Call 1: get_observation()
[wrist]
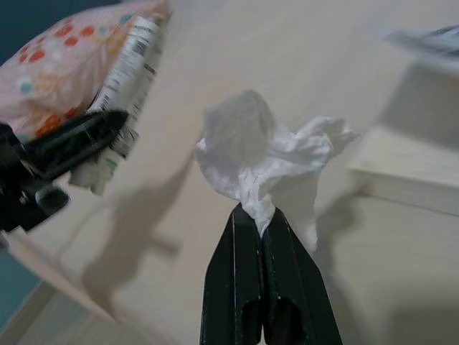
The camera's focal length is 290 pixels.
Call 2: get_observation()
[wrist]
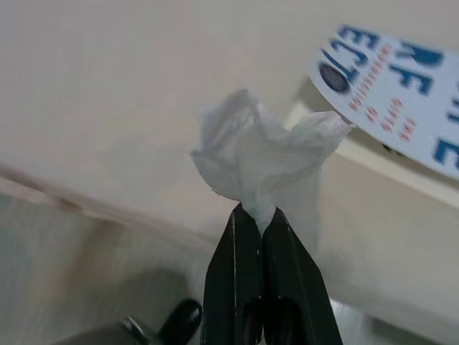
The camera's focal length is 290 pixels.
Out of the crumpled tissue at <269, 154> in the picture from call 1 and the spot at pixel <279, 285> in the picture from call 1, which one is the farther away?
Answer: the crumpled tissue at <269, 154> in the picture from call 1
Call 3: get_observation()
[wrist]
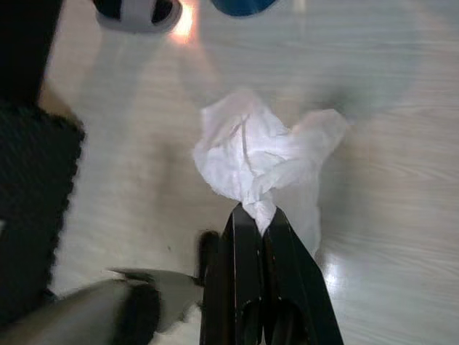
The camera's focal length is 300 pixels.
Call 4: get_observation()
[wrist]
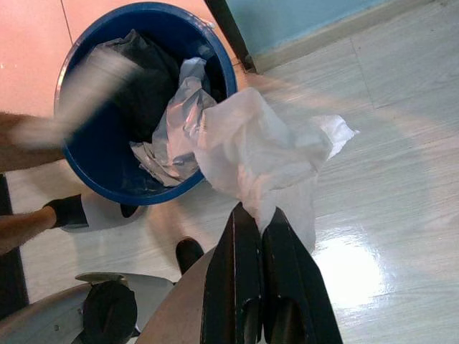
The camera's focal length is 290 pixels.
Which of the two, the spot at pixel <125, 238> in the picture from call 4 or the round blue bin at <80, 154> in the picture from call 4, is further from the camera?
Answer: the spot at pixel <125, 238> in the picture from call 4
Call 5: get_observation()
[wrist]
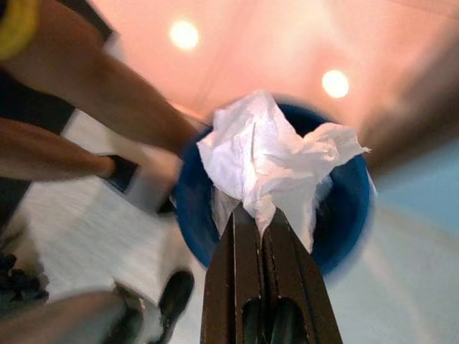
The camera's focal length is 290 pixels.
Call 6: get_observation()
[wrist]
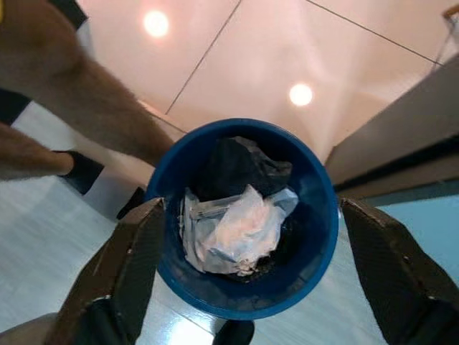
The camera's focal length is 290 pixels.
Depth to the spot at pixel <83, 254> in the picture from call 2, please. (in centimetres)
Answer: 80.6 centimetres
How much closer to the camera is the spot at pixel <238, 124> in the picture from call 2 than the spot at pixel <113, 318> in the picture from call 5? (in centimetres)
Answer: 24.8 centimetres
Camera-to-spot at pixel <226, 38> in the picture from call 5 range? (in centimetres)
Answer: 86.0 centimetres
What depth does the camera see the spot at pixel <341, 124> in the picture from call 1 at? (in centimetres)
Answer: 11.0 centimetres
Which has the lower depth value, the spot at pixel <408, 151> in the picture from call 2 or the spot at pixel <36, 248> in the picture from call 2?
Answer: the spot at pixel <408, 151> in the picture from call 2
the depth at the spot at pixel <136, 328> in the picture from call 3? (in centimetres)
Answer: 33.7 centimetres
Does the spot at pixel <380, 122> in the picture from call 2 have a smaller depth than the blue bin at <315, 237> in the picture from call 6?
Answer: yes
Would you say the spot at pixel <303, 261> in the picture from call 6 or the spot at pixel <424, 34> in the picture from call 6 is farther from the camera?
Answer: the spot at pixel <424, 34> in the picture from call 6
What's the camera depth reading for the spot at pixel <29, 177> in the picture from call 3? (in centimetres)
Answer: 73.0 centimetres
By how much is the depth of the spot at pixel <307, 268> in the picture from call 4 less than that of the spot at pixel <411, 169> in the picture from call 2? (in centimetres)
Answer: 14.9 centimetres
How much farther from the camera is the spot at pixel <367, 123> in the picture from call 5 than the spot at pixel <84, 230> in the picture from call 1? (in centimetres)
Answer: 43.7 centimetres
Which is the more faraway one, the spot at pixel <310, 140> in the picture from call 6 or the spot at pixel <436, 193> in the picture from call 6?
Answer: the spot at pixel <310, 140> in the picture from call 6
